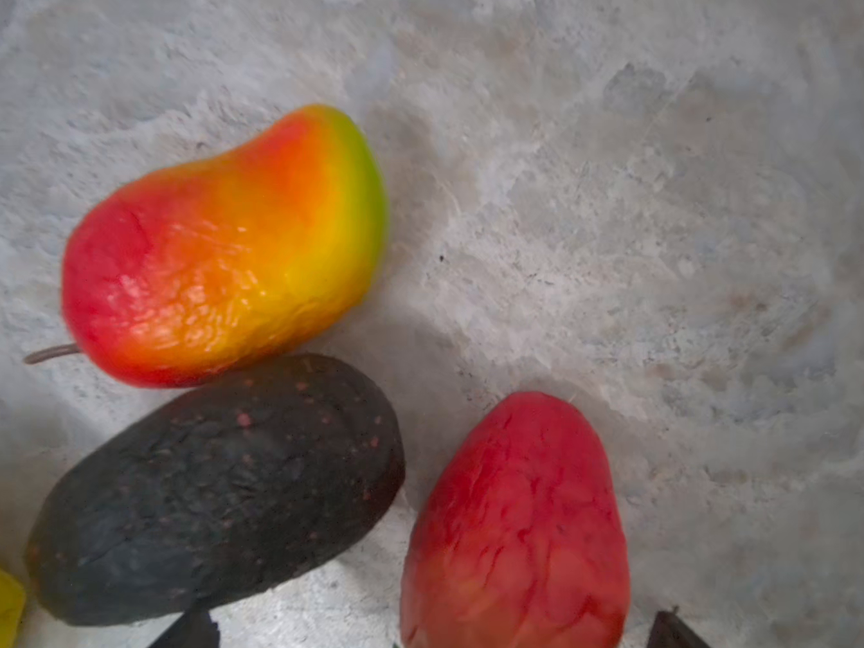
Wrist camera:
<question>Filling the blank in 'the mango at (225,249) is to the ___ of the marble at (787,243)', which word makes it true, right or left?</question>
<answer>left</answer>
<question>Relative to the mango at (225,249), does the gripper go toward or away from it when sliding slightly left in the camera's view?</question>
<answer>toward</answer>
